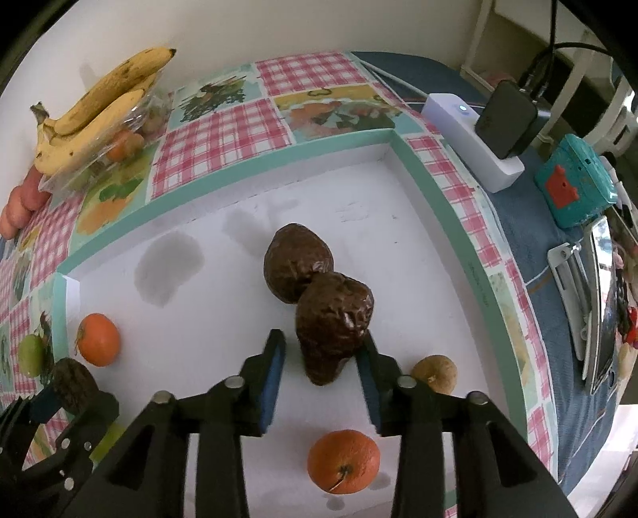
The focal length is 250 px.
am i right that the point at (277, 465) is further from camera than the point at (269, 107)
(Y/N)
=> N
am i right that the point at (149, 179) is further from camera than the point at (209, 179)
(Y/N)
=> Y
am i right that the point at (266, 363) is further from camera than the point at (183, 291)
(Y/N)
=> N
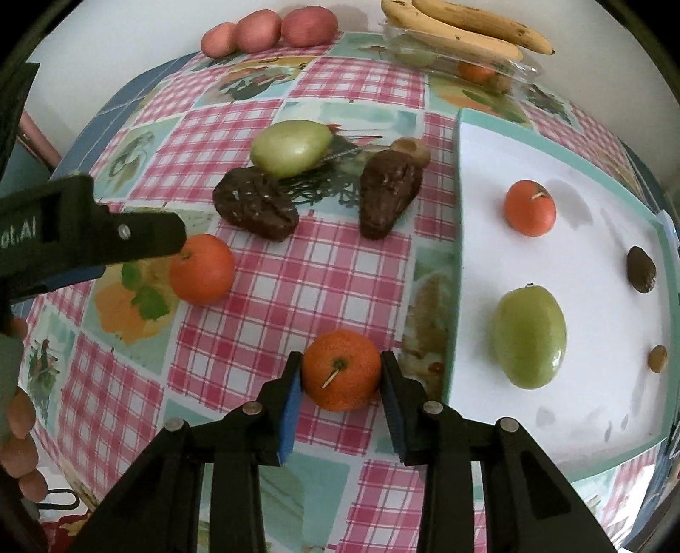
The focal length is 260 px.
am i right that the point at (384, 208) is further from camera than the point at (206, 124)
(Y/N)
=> N
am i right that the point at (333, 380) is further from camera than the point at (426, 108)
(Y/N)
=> N
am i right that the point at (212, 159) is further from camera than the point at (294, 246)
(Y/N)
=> Y
